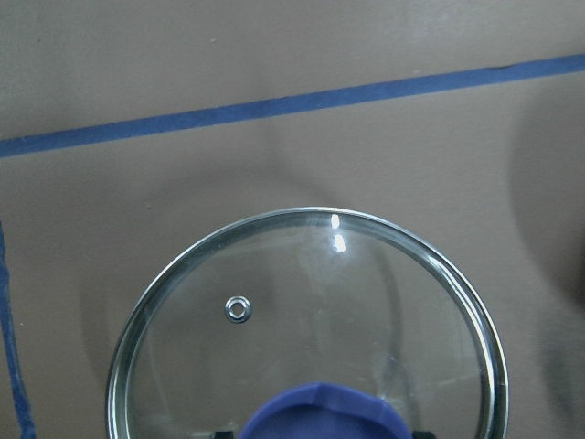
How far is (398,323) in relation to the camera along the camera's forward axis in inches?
9.36

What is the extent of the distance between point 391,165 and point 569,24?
0.132 m

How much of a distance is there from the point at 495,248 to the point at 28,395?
28.6cm

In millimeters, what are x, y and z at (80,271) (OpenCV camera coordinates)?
(-123, 29, 247)

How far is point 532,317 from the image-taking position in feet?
0.809

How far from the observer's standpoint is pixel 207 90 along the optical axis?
9.68 inches

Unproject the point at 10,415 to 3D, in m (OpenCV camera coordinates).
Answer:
(-0.166, 0.114, 0.248)

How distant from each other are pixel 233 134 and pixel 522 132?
0.167 meters

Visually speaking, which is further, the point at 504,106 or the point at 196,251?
the point at 504,106

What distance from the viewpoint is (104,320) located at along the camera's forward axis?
0.248 metres

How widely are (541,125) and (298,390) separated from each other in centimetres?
20.7

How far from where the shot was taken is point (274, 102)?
0.246m

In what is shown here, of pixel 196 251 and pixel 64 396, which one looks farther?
pixel 64 396

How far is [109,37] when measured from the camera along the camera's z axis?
0.807 ft

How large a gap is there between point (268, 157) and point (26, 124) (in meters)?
0.142

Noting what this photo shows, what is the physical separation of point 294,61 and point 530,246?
0.173m

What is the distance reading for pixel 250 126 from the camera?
0.246 meters

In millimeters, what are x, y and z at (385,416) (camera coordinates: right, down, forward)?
(31, 65, 143)

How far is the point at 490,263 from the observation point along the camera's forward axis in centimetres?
24.6

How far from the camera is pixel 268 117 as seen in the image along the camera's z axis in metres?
0.246
